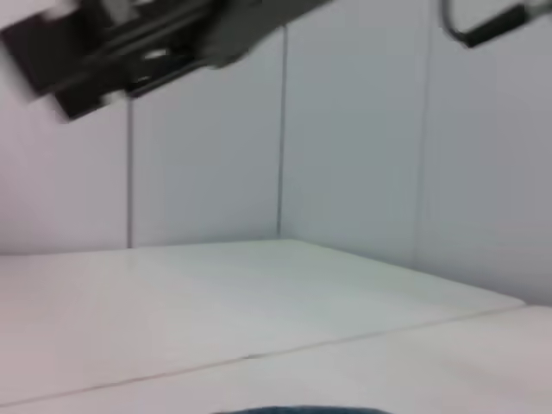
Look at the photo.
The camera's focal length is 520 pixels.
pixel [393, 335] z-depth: 56.2 cm
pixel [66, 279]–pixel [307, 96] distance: 67.9 cm
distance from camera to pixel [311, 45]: 118.4 cm
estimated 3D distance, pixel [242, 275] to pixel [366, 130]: 42.8 cm
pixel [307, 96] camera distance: 119.5 cm
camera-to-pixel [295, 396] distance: 40.9 cm
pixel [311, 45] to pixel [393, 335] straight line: 80.2 cm
